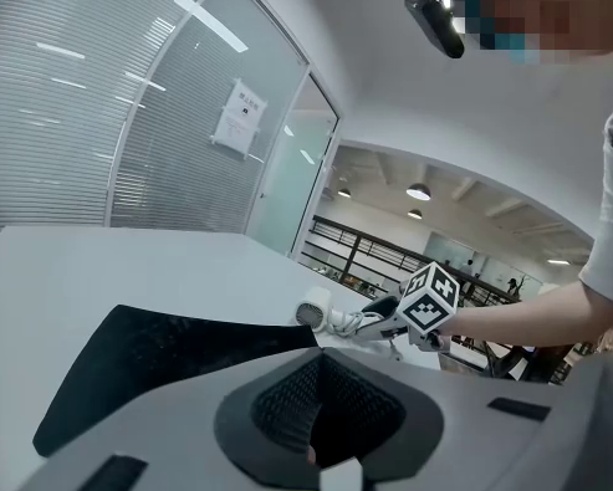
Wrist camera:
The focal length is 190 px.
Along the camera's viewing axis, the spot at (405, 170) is 405 cm out.
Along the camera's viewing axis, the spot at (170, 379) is 16 cm out.
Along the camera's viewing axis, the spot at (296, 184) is 213 cm out.
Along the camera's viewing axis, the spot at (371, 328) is 32 cm out.
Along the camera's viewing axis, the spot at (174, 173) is 101 cm out.
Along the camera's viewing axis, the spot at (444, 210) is 424 cm out.
